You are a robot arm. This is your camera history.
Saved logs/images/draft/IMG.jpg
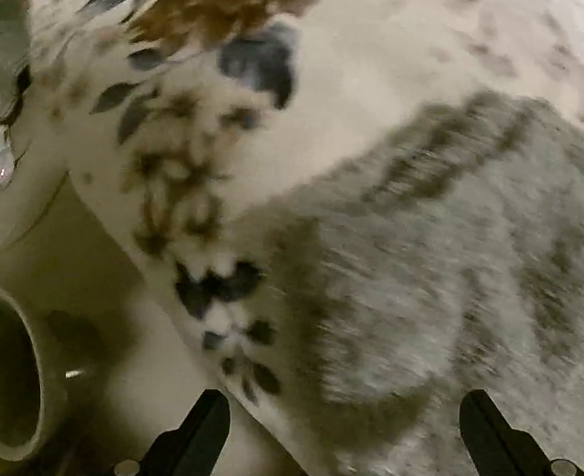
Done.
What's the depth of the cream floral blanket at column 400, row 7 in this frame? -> approx. 7.4 inches
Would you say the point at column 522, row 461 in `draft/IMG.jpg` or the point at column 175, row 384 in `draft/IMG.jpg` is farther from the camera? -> the point at column 175, row 384 in `draft/IMG.jpg`
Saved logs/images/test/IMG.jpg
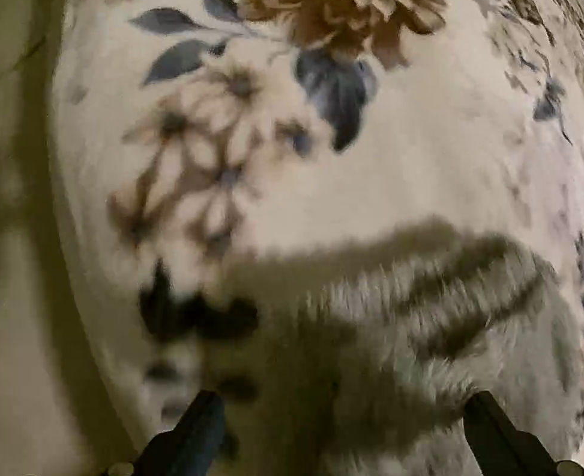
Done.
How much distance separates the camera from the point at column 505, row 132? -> approx. 9.0 inches
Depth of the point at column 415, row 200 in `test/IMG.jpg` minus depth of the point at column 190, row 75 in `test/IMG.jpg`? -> approx. 1.7 inches
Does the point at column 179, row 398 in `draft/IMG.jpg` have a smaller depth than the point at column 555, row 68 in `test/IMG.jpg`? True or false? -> false
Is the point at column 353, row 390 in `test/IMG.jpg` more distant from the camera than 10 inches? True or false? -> false
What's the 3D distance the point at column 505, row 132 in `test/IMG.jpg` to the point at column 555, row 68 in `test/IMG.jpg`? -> approx. 9.9 inches
